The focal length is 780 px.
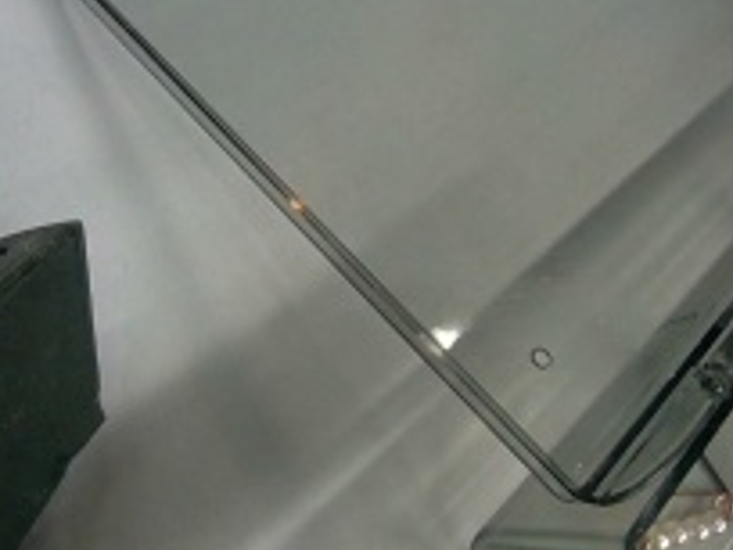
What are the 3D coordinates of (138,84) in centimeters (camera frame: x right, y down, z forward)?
(-3.8, -3.2, 13.0)

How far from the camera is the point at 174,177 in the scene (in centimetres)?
12.9

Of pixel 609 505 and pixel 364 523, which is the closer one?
pixel 609 505

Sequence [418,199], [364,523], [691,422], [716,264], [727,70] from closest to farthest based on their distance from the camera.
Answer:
[691,422], [364,523], [418,199], [716,264], [727,70]

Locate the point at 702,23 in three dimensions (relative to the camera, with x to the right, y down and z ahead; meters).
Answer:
(0.092, -0.069, 0.209)

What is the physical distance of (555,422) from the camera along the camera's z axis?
0.15m

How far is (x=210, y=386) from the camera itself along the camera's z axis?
124 millimetres

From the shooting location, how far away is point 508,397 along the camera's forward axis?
149 millimetres

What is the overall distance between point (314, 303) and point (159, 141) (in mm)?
38

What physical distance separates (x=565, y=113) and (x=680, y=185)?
0.04 m

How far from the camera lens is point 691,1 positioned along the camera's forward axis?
20.9 cm

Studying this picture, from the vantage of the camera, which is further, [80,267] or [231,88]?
[231,88]

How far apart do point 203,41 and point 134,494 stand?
7.7cm

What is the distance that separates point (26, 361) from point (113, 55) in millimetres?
69

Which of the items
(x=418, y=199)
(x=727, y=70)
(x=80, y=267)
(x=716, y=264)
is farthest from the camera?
(x=727, y=70)

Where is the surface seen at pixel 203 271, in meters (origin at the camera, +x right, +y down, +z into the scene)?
(-0.027, -0.001, 0.128)

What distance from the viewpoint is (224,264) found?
13.0 cm

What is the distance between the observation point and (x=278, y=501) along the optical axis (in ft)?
0.41

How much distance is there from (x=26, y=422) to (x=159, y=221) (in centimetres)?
5.2

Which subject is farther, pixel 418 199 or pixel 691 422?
pixel 418 199

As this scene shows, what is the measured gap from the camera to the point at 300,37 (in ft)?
0.48

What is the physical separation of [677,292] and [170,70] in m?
0.12

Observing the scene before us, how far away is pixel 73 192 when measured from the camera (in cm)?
12.1
